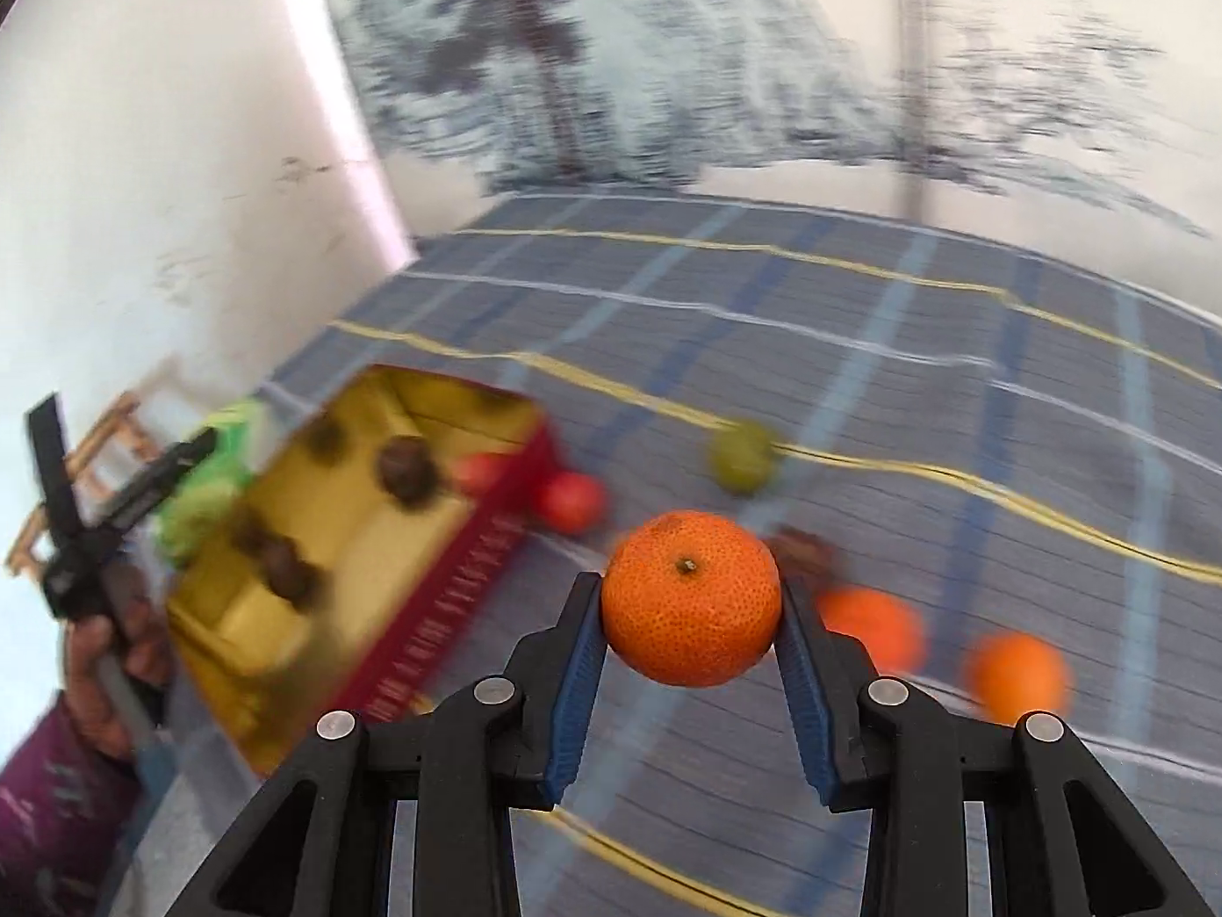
> If the camera moved only as far as the orange mandarin seen at (x=691, y=599) is away, would it still fall short of the green fruit seen at (x=743, y=456)?
yes
> If the screen darkens row by row starting at the bottom, which of the green fruit seen at (x=743, y=456) or the orange mandarin seen at (x=691, y=599) goes dark first?
the orange mandarin
